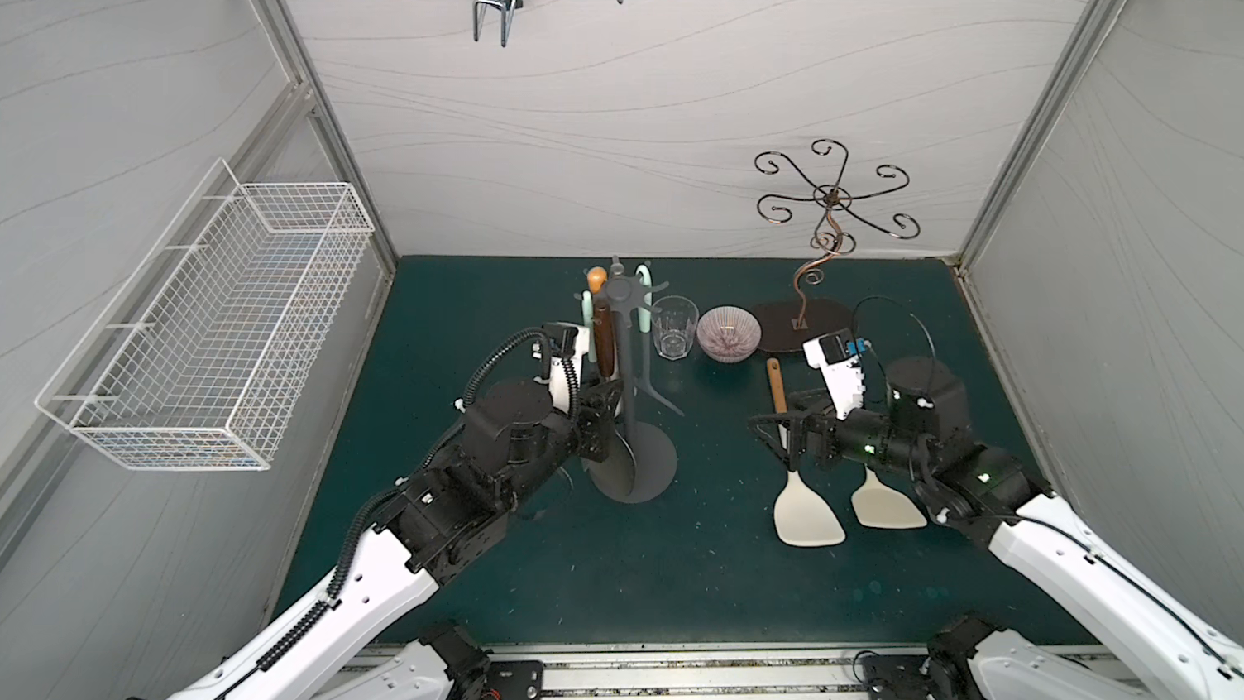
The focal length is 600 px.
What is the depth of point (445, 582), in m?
0.506
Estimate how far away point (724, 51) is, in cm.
92.8
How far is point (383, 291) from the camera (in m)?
1.230
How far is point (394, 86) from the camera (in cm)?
97.1
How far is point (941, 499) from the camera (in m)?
0.550
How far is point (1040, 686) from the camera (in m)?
0.571
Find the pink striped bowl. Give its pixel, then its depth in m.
(729, 333), 1.104 m
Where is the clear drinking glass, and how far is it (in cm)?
(675, 325), 108.8 cm
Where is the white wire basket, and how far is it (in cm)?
(203, 361), 69.6 cm
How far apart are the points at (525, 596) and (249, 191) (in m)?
0.647
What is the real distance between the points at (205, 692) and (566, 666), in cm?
46.1
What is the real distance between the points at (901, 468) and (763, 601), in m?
0.328
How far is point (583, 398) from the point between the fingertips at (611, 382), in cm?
8.9
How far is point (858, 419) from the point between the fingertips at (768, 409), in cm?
12.2
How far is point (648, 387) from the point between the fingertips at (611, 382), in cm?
12.7
